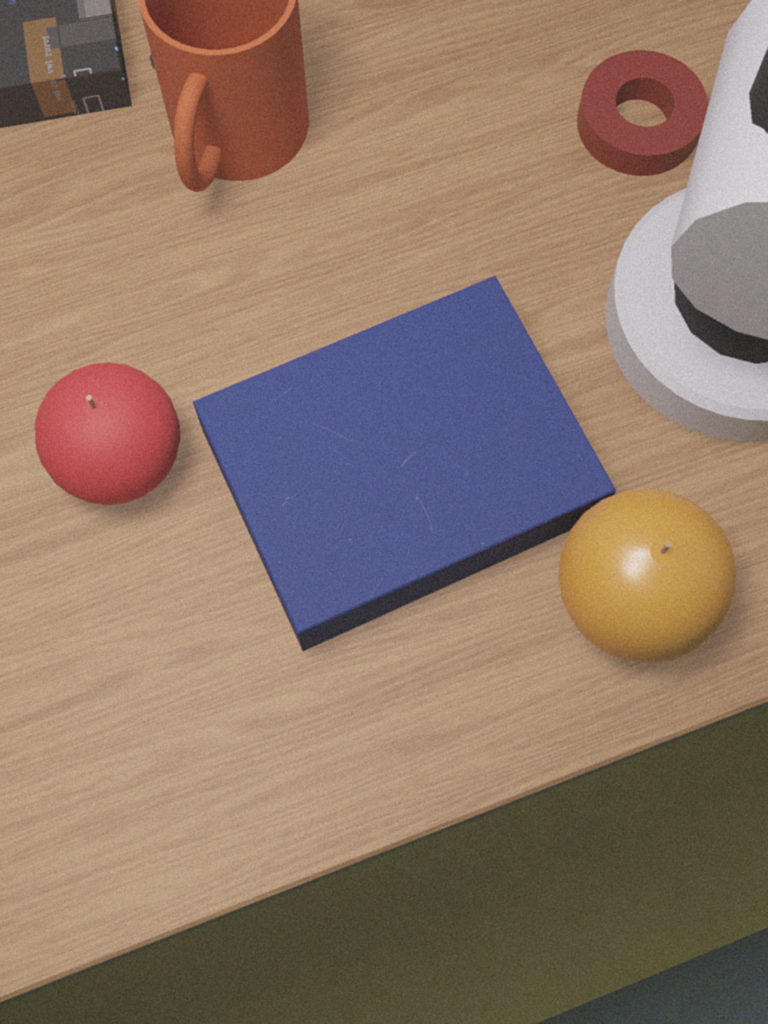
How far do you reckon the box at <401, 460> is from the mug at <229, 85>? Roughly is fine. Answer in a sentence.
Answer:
A string stretched from the box at <401, 460> to the mug at <229, 85> would measure 20 centimetres.
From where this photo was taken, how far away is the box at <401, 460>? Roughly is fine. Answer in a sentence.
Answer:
The distance from the camera to the box at <401, 460> comes out to 59 centimetres.
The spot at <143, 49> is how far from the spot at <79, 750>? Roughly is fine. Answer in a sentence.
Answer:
The spot at <79, 750> and the spot at <143, 49> sit about 40 centimetres from each other.
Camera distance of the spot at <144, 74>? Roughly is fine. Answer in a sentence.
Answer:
Along the camera's viewing axis, the spot at <144, 74> is 71 centimetres out.
